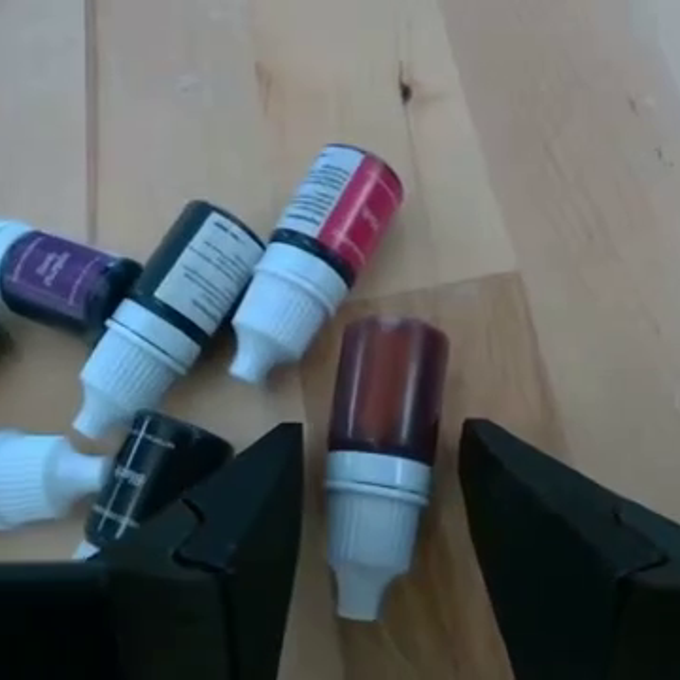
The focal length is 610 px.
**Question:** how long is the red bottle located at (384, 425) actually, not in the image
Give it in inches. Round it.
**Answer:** 2in

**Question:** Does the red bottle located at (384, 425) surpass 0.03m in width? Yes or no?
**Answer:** no

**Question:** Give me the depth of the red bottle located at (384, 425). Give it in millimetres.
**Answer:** 99mm

